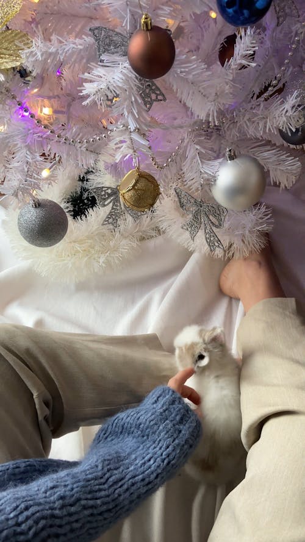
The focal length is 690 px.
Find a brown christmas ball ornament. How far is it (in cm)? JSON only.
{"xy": [150, 50], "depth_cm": 77.8}
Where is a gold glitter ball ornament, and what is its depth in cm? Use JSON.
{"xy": [139, 190], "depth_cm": 89.8}
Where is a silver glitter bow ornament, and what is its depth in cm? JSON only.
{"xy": [120, 49], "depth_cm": 83.8}
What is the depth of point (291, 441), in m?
0.78
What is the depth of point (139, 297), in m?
1.15
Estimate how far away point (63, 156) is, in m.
0.97
